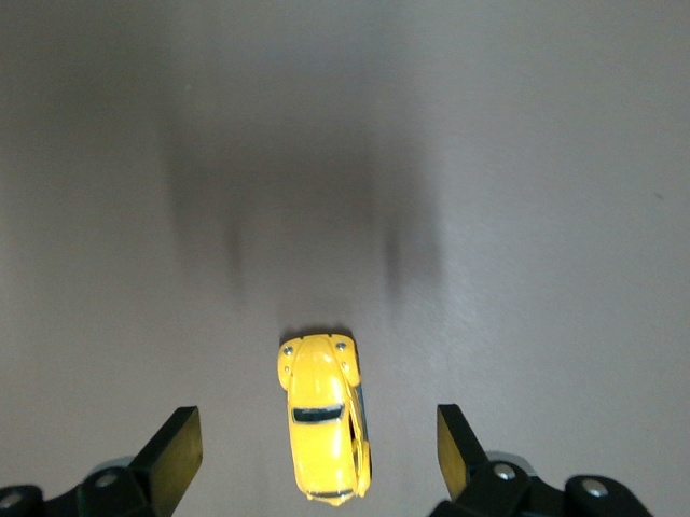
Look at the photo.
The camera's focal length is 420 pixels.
Out of pixel (181, 484) and pixel (515, 41), closest to the camera is pixel (181, 484).
A string stretched from pixel (181, 484) to pixel (551, 432) would measure 211 millimeters.
Measured from the camera, pixel (285, 253) is 246 millimeters away.
From the viewpoint of this photo, pixel (136, 304) is 259 millimeters away.
The camera sees pixel (551, 432) at a depth of 246 millimeters.
The straight-line distance between pixel (515, 41) and pixel (644, 213) is 116 millimeters.
